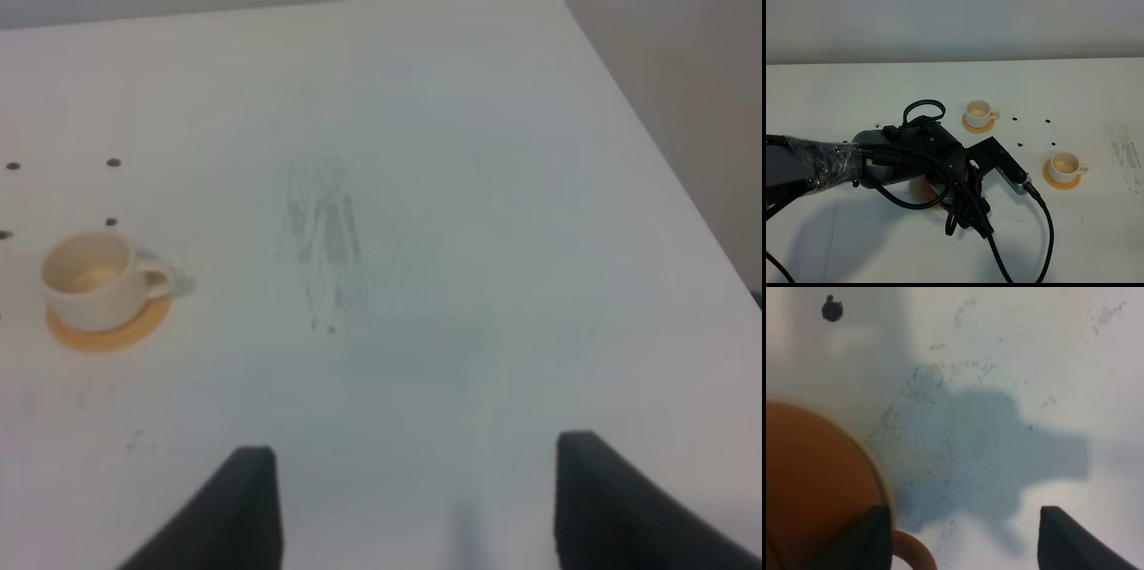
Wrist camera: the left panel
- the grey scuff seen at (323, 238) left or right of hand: Left.
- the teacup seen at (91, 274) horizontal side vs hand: Left.
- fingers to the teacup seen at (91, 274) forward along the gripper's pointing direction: 212mm.
